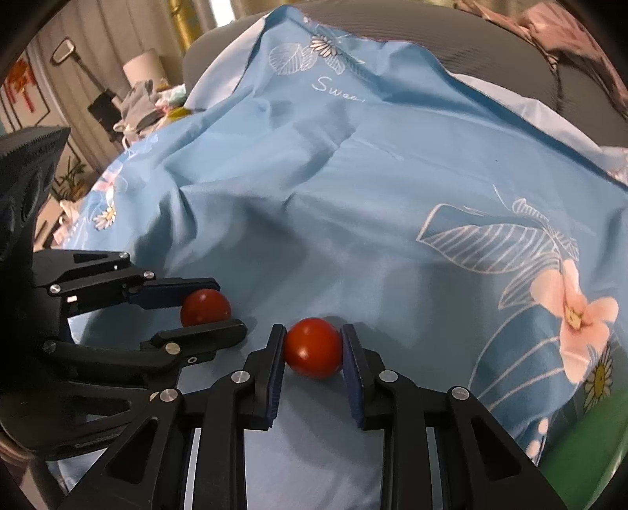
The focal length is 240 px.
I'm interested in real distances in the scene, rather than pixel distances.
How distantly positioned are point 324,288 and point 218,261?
0.266 feet

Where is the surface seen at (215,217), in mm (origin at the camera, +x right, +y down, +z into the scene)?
(-77, -41, 178)

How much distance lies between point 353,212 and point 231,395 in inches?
4.57

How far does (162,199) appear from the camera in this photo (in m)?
0.172

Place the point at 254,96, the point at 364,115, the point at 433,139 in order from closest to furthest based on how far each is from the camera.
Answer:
the point at 433,139 < the point at 364,115 < the point at 254,96

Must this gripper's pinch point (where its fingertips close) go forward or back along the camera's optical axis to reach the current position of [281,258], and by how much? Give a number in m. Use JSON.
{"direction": "forward", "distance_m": 0.029}

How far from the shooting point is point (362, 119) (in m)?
0.248

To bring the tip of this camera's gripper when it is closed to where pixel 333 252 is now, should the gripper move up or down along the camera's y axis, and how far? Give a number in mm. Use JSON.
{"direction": "up", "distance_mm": 47}

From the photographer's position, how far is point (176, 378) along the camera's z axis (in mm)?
83

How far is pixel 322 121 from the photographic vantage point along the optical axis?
0.720 feet

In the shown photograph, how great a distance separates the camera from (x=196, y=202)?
0.593ft

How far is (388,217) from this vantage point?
0.133 m

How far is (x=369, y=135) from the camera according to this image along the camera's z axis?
0.731 ft

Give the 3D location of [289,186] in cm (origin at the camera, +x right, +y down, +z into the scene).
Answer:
(-1.5, -5.5, 15.4)

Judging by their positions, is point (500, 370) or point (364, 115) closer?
point (500, 370)

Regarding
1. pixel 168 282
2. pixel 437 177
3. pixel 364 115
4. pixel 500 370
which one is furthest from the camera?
pixel 364 115

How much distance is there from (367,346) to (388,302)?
28mm

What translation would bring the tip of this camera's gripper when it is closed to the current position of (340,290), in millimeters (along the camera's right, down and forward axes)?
(15, -24, 11)

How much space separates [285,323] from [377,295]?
0.180 ft

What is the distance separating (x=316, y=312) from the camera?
136 millimetres

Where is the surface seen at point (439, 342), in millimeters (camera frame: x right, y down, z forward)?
(69, 40, 115)

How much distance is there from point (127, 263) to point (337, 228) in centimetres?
13.7

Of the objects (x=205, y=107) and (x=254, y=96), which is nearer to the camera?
(x=254, y=96)

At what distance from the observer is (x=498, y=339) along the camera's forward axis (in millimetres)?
100

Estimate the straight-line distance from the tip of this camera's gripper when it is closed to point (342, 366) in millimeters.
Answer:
29

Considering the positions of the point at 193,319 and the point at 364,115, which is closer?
the point at 193,319

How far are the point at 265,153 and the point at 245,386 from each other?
0.179 metres
